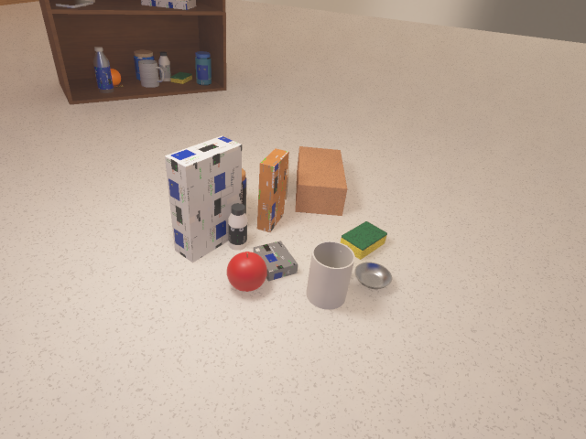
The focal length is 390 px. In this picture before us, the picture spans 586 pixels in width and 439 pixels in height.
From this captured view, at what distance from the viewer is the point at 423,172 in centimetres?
130.8

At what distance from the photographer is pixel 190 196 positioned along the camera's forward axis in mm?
755

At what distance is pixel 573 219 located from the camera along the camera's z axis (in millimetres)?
1141

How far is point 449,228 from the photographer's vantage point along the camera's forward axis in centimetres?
104.4

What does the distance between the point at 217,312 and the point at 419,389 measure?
1.240 feet

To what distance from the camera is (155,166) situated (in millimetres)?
1179

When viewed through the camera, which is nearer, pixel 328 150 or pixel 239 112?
pixel 328 150

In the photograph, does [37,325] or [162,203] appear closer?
[37,325]

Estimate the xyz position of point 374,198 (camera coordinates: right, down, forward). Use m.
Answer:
(0.239, -0.063, 1.141)

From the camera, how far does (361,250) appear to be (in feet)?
2.915

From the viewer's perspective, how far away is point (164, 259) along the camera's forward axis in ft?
2.777

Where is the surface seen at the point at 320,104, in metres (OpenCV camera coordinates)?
(0.124, -0.527, 1.793)

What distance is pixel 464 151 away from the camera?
1489 mm

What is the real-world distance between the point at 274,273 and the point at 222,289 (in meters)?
0.109

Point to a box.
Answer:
[272,189]

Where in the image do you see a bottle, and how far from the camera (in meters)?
(237, 227), 0.855 meters

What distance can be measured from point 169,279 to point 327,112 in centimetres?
115.7

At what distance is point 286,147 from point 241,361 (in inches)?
34.37

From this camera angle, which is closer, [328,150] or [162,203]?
[162,203]
